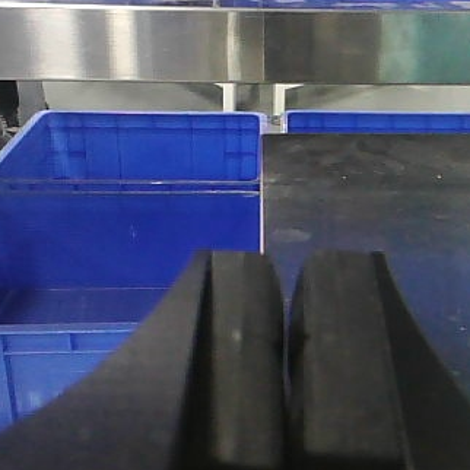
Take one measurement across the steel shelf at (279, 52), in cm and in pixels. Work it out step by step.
Real size ~ 5.6 cm
Edges: (279, 82), (280, 11)
Size in pixels = sqrt((280 - 279)**2 + (82 - 11)**2) = 71 px
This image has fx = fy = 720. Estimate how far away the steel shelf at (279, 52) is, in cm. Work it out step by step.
Depth = focal length * real size / size in pixels = 720 * 5.6 / 71 = 56.8 cm
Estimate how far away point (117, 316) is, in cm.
98.5
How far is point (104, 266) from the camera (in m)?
1.018
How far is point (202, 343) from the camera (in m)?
0.091
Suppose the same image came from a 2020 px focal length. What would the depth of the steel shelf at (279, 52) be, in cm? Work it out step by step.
Depth = focal length * real size / size in pixels = 2020 * 5.6 / 71 = 159.3 cm
